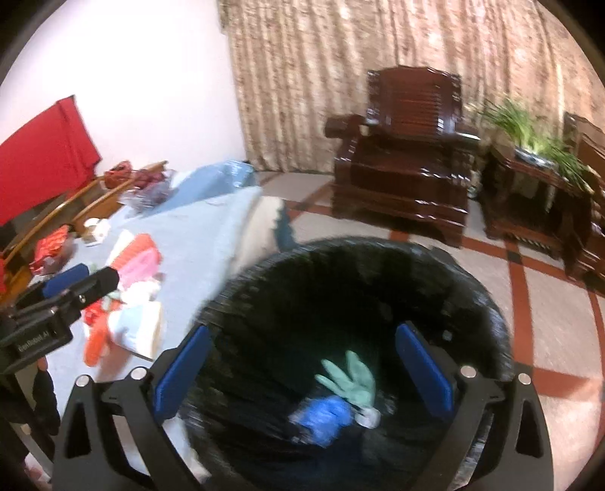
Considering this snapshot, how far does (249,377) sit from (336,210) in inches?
49.15

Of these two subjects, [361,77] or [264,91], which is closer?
[361,77]

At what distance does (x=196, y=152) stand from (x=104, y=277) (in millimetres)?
2311

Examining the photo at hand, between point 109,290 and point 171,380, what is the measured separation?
0.110 metres

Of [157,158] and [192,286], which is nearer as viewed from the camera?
[192,286]

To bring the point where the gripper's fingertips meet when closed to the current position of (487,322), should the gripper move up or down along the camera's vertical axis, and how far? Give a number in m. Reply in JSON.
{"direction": "down", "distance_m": 0.031}

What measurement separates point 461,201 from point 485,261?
328 millimetres

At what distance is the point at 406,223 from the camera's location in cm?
127.5

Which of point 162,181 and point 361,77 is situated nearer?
point 162,181

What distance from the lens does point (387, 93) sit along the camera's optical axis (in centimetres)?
129.2

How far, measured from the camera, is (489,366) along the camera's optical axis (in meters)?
0.158

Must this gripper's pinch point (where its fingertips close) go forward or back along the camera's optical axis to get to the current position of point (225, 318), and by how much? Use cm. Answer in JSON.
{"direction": "forward", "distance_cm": 12.8}

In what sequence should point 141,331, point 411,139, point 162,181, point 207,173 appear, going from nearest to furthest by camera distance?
point 141,331, point 162,181, point 207,173, point 411,139

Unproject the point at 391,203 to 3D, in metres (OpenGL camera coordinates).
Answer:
(0.467, 0.288, -1.142)

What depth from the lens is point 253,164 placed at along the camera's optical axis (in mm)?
2575

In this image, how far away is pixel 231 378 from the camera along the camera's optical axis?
0.778 ft

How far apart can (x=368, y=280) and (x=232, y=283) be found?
0.185 meters

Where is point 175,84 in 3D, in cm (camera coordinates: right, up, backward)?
(-119.1, 162.1, -146.4)

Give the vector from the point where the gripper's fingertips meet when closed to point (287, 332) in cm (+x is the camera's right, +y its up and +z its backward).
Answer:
(-2.4, -7.7, -21.0)

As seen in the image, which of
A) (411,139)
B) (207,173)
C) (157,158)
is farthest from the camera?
(157,158)

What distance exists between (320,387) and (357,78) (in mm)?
2059

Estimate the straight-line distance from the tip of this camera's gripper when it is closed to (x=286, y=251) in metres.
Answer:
0.194

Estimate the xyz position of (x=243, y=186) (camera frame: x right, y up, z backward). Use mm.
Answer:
(-284, 342, -1047)

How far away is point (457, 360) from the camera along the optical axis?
20.7 cm

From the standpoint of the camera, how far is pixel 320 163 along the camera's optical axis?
7.149ft

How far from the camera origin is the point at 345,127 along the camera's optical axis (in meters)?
1.069

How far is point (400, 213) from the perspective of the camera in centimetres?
114.7
